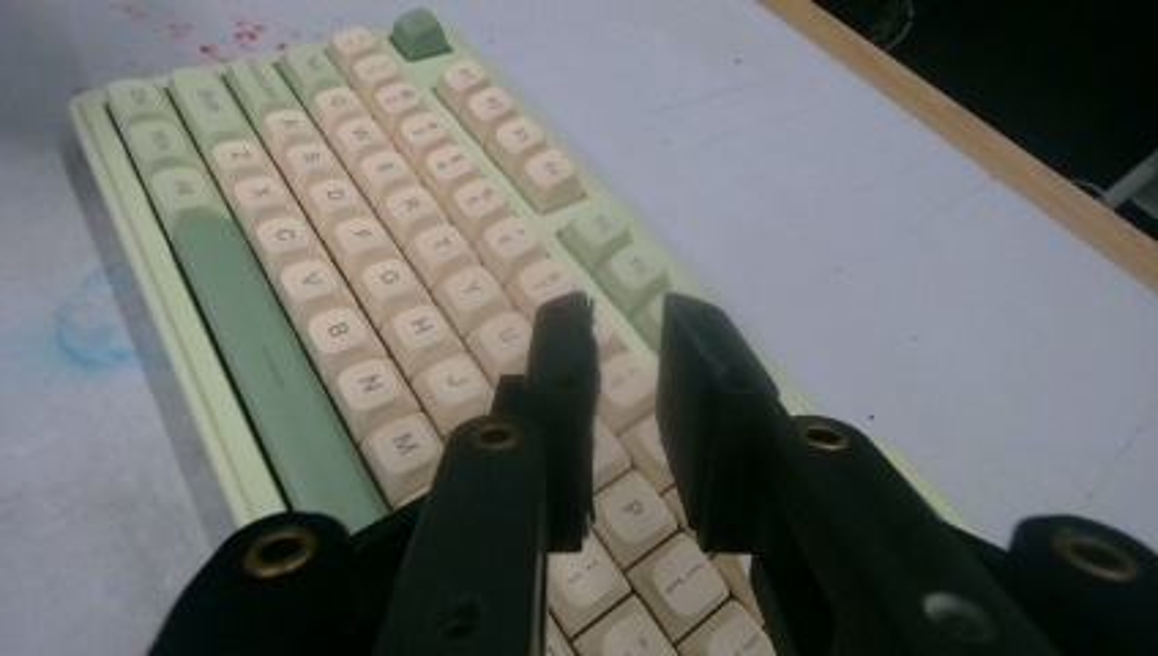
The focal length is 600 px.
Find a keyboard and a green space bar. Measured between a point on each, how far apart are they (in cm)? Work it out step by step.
Keyboard: at (359, 209), depth ~ 18.3 cm
Green space bar: at (326, 485), depth ~ 13.4 cm
Gap across the image ~ 7.3 cm
Depth gap = 18.3 - 13.4 = 4.9 cm
Straight-line distance = sqrt(gap across the image**2 + depth gap**2) = sqrt(7.3**2 + 4.9**2) = 8.8 cm
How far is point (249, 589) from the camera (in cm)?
5.3
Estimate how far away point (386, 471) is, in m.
0.138
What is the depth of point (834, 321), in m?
0.238
